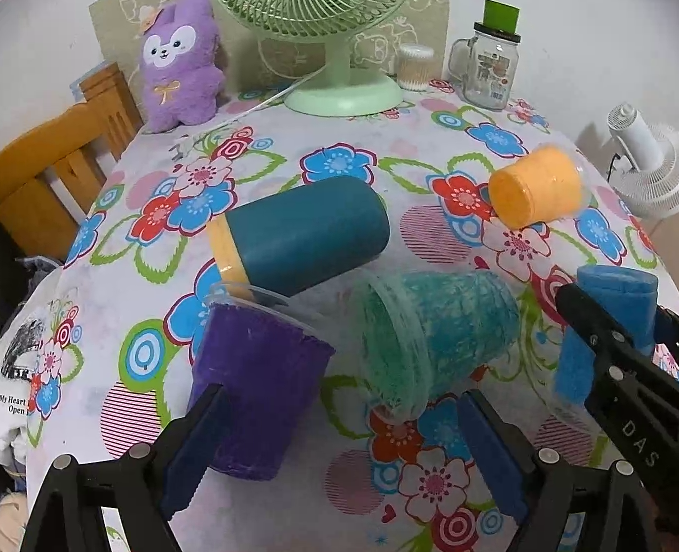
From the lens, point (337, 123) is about 35.2 cm away.
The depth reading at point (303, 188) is 19.8 cm.
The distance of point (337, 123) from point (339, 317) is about 26.8 cm.
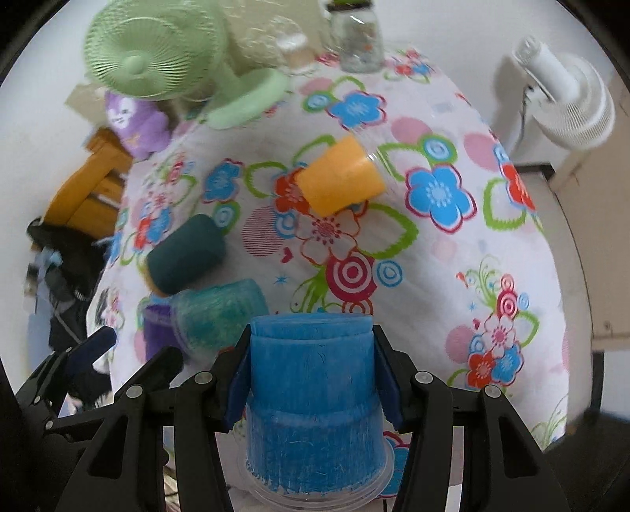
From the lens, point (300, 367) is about 8.0 cm away.
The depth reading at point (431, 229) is 22.3 cm.
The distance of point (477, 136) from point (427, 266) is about 19.9 cm.
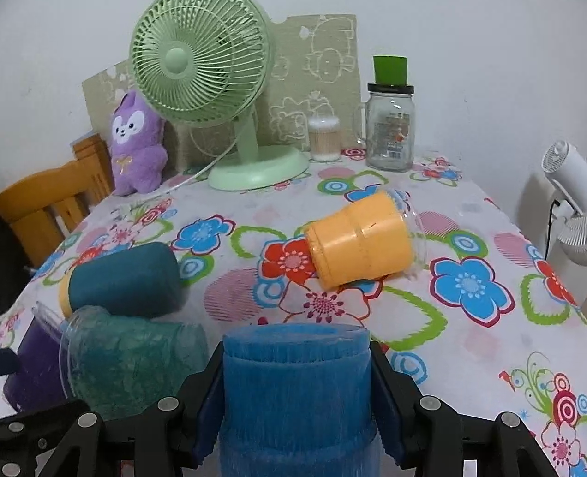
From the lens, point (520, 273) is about 21.2 cm away.
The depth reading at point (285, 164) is 44.6 cm.
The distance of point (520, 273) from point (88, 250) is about 55.1 cm.
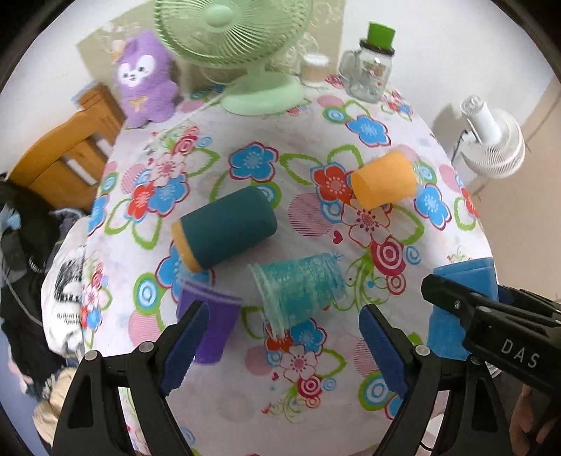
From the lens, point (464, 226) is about 26.9 cm away.
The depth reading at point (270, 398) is 20.0 cm.
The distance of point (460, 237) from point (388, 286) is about 17.0 cm.
